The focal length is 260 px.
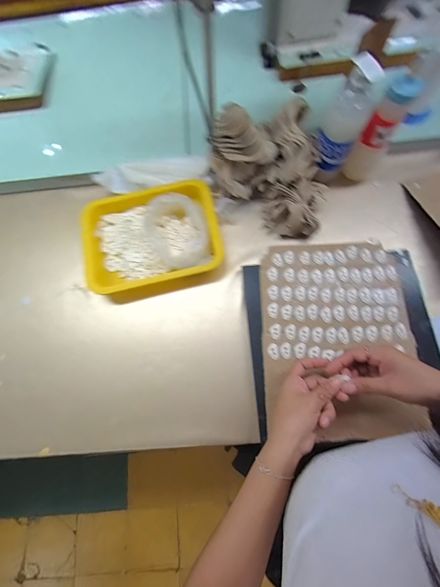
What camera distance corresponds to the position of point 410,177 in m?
0.536

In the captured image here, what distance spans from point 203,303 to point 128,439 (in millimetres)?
264

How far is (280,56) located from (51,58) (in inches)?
21.72

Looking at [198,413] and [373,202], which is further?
[373,202]

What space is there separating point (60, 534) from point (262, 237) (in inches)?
53.34

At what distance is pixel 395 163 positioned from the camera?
0.538m

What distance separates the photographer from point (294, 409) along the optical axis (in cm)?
32.5

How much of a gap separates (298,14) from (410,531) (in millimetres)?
812

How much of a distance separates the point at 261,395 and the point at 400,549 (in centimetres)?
24.9

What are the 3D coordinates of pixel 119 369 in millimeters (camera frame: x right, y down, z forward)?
(-182, 138, 473)

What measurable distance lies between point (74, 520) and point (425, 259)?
145.2cm

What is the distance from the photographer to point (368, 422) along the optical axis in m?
0.393

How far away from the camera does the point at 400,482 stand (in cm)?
23.4

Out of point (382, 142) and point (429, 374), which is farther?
point (382, 142)

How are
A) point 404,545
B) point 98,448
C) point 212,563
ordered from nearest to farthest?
point 404,545, point 212,563, point 98,448

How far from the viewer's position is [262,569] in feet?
0.955

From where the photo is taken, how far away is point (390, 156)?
53.1 centimetres

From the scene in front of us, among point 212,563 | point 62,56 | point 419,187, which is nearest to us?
point 212,563

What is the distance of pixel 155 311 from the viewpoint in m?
0.487

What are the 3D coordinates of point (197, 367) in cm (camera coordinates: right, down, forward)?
(-4.1, 13.1, 46.3)

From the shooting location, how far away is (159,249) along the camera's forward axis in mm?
501

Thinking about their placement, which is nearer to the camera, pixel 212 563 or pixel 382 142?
pixel 212 563

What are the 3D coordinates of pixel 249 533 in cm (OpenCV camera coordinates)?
(3.5, 28.5, 30.9)
